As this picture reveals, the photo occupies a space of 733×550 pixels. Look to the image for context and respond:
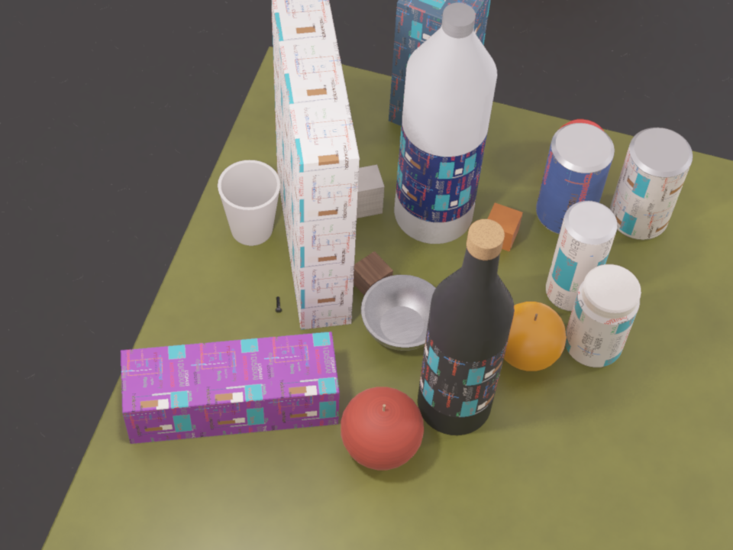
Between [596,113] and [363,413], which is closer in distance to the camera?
[363,413]

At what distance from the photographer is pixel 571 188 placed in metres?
1.424

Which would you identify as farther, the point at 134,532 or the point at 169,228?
the point at 169,228

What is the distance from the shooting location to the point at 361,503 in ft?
4.322

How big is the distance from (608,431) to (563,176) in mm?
269

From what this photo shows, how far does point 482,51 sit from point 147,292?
1.309m

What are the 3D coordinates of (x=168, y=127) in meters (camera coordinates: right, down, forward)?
(-0.392, -0.293, 2.681)

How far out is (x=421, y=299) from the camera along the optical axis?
1.432 meters

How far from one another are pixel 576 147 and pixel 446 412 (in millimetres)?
315

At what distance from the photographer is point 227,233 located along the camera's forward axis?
4.873ft

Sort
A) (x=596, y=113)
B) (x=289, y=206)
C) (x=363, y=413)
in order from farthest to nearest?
(x=596, y=113), (x=289, y=206), (x=363, y=413)

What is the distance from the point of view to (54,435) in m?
2.308

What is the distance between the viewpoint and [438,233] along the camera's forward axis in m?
1.471

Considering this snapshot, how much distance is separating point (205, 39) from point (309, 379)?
1.635m

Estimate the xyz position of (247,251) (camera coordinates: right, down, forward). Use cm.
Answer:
(-12.9, -2.5, 147.3)

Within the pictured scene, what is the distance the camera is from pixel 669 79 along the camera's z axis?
2795 millimetres

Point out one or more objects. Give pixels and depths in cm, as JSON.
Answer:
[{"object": "box", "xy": [315, 160], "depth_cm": 118.6}, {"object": "jar", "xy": [602, 315], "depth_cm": 132.5}]

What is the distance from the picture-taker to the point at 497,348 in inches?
48.46
